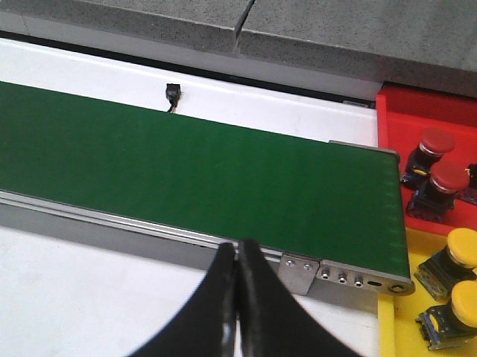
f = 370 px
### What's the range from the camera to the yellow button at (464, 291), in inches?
Depth: 11.7 inches.

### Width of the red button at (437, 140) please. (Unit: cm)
I'd put it at 3.6 centimeters.

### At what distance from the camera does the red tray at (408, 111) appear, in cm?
About 55.7 centimeters from the camera.

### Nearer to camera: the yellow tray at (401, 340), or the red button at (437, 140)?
The nearer one is the yellow tray.

